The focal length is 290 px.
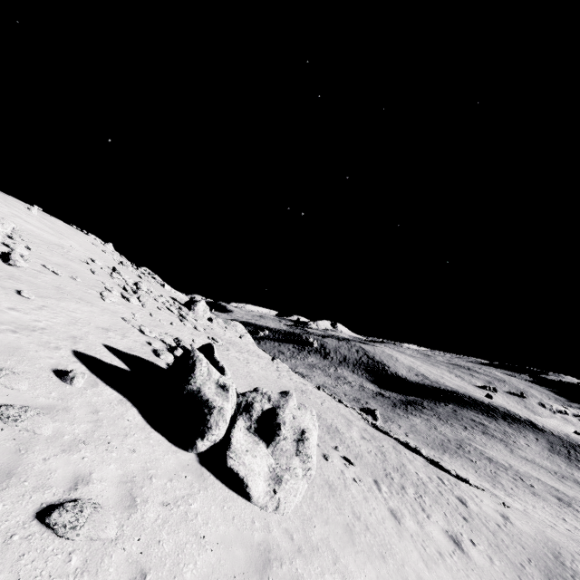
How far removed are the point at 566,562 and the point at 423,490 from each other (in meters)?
7.43

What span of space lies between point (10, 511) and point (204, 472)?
428 cm

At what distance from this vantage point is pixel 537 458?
51188 millimetres

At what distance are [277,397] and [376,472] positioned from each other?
930 cm

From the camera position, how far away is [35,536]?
4.54 m

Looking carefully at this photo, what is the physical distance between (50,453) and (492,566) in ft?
56.0

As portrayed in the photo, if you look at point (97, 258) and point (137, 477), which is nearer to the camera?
point (137, 477)

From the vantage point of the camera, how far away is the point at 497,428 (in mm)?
62812

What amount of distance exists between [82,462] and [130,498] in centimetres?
129

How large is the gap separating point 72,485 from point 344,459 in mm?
13435

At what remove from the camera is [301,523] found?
27.9ft

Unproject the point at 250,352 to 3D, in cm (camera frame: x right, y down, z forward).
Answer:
(-456, 729, 3356)

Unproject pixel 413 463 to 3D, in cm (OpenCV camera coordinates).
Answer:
(872, 1224, 2045)

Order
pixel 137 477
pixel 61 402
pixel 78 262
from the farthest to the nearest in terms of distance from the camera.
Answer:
pixel 78 262 → pixel 61 402 → pixel 137 477

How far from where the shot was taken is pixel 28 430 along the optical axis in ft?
20.0

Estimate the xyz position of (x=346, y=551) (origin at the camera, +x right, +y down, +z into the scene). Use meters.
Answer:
(1.65, 7.61, 8.45)

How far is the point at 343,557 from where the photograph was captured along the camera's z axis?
8.12 meters

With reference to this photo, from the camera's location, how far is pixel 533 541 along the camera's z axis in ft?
52.3

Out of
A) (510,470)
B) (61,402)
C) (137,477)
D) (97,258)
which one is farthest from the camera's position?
(510,470)

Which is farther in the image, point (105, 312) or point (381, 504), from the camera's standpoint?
point (105, 312)

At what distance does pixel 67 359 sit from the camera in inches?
365

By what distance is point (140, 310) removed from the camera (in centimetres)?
1981

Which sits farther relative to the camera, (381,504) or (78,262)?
(78,262)
